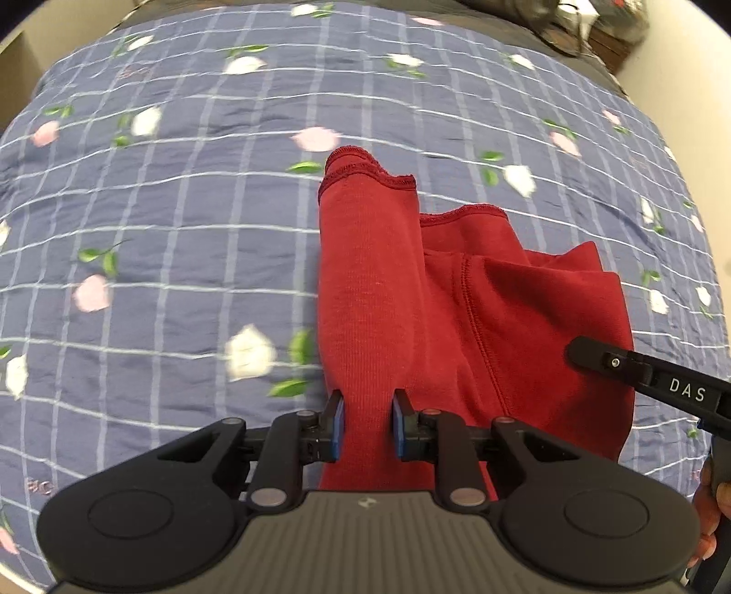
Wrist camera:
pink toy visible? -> No.
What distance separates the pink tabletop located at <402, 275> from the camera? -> No pink tabletop in view.
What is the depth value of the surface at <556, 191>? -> About 0.395 m.
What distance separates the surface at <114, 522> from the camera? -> About 0.041 m.
